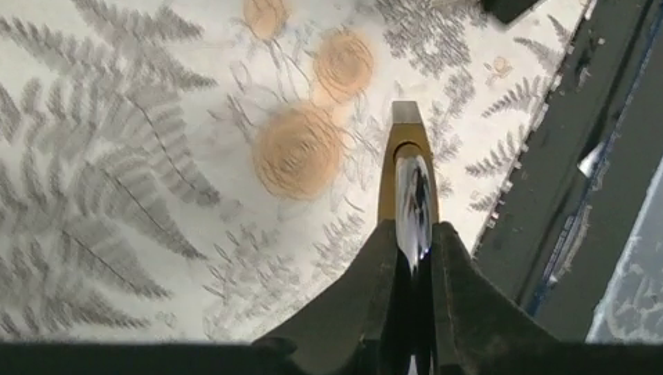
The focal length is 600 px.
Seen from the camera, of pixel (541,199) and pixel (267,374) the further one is pixel (541,199).
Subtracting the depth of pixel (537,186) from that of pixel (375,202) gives -5 centimeters.
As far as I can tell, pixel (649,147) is 36 centimeters from the camera.
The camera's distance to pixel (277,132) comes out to 24 centimeters.
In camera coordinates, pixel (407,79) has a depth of 27 centimeters.
